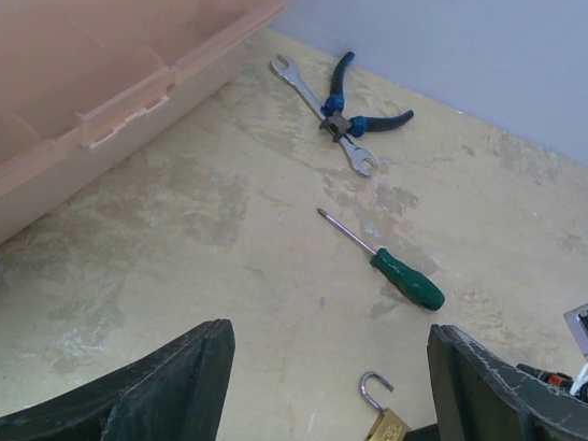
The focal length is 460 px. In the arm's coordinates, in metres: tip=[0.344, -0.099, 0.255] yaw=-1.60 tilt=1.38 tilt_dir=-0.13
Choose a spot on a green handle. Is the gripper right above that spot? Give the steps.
Green handle: at (418, 288)
Going straight down, the gripper lands at: (184, 434)
Error right in the image ≈ 0.201 m
Error up in the image ≈ 0.152 m
Image right, in the arm's axes = (cos(yaw), sin(yaw)) = (cos(-1.60), sin(-1.60)) = (-0.029, -1.000)
Image up, in the arm's axes = (-sin(yaw), cos(yaw)) = (1.000, -0.029)
Move = error right × image right + error up × image up = 0.201 × (-0.029, -1.000) + 0.152 × (1.000, -0.029) = (0.146, -0.205) m
New position = tip + move = (0.344, -0.099) + (0.146, -0.205) = (0.490, -0.304) m
Length of the move = √(0.146² + (-0.205)²) = 0.252 m
Lined up (within 0.02 m)? 0.252 ≥ 0.02, so no
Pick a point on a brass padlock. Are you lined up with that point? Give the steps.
Brass padlock: at (389, 428)
Going straight down, the gripper lands at: (184, 434)
Error right in the image ≈ 0.175 m
Error up in the image ≈ 0.017 m
Image right, in the arm's axes = (cos(yaw), sin(yaw)) = (cos(-1.60), sin(-1.60)) = (-0.029, -1.000)
Image up, in the arm's axes = (-sin(yaw), cos(yaw)) = (1.000, -0.029)
Move = error right × image right + error up × image up = 0.175 × (-0.029, -1.000) + 0.017 × (1.000, -0.029) = (0.012, -0.175) m
New position = tip + move = (0.344, -0.099) + (0.012, -0.175) = (0.356, -0.274) m
Length of the move = √(0.012² + (-0.175)²) = 0.175 m
Lined up (within 0.02 m)? 0.175 ≥ 0.02, so no
